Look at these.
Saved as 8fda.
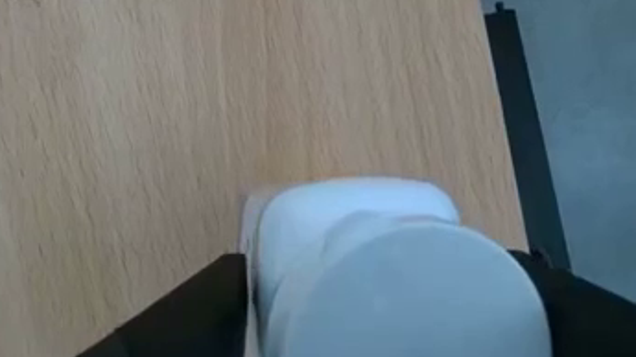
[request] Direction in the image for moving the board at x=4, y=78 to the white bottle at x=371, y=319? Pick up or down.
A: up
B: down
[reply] B
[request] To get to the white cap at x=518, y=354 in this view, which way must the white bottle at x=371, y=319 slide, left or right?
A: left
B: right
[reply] B
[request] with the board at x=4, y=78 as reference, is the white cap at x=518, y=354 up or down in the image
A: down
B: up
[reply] A
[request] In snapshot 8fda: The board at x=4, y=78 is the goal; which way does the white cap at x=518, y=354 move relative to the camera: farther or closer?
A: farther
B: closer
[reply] A
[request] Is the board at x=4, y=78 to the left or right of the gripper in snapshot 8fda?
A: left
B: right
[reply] A
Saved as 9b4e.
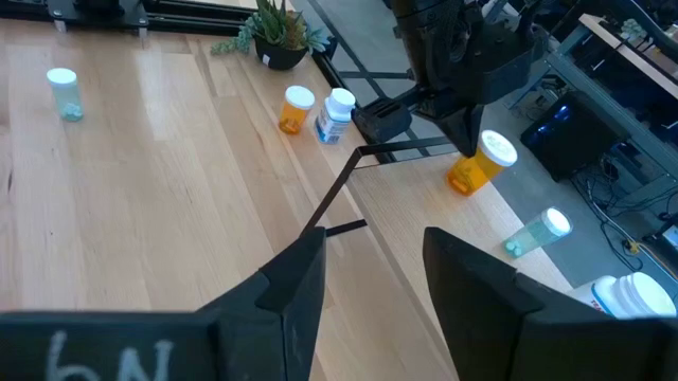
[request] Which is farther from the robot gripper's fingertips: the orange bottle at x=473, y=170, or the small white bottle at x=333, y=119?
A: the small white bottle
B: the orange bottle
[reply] A
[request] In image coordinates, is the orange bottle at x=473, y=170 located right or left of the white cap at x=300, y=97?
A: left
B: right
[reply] B
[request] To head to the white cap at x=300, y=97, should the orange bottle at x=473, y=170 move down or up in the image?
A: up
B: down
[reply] A
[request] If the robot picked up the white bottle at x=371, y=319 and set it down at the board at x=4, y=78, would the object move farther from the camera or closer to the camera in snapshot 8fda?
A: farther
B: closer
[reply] A
